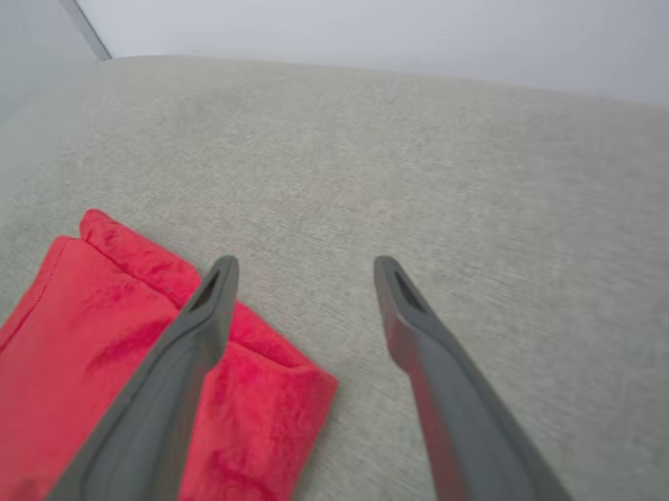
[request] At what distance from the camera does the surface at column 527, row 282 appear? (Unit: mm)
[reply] About 204 mm
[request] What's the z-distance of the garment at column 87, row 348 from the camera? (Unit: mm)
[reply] About 182 mm
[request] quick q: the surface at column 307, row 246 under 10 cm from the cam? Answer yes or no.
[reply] No
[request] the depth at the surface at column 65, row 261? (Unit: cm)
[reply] About 21.4 cm
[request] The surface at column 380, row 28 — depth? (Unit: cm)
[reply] About 50.7 cm
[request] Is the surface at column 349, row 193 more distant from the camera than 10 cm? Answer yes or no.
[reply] Yes
